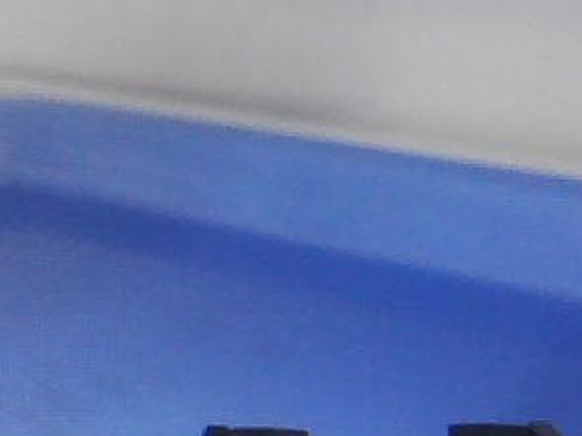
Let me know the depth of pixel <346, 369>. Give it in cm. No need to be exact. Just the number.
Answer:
27
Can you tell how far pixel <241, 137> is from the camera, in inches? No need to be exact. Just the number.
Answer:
14
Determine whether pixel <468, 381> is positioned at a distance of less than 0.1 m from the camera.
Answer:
no
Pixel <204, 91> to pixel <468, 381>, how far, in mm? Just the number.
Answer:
257
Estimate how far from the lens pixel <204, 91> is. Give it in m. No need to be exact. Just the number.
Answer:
0.48
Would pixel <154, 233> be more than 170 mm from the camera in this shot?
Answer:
yes
